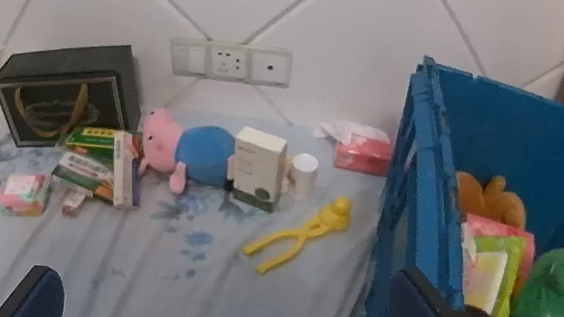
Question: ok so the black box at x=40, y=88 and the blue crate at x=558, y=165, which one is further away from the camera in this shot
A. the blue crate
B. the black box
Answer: B

